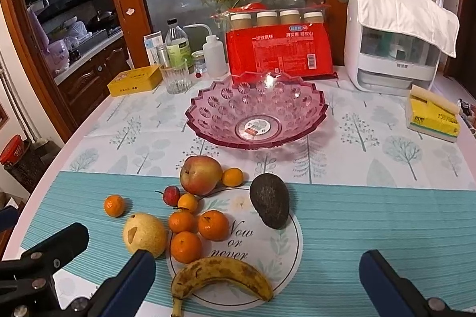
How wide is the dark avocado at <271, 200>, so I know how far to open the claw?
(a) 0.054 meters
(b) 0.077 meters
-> a
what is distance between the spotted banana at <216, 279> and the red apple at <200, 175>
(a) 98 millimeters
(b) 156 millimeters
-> b
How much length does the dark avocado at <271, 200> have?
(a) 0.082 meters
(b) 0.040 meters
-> a
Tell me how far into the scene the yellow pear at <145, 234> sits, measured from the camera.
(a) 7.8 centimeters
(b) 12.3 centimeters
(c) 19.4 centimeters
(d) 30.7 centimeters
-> d
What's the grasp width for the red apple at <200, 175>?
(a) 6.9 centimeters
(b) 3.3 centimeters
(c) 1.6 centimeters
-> a
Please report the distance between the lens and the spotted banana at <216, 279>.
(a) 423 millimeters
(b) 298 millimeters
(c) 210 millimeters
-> b
